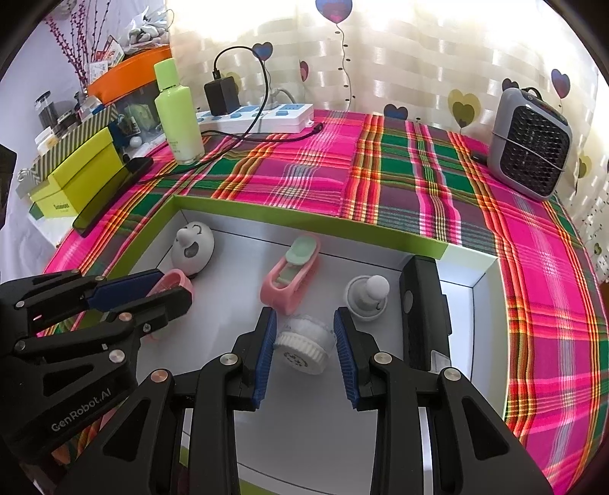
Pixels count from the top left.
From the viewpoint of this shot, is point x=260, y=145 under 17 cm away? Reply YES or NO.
NO.
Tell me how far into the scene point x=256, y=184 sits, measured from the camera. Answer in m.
0.220 m.
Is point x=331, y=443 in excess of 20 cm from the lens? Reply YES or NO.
NO.
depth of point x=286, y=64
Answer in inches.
13.6 in.
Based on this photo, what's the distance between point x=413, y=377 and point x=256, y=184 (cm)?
20.7 cm.
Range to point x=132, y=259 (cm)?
13.8 cm.
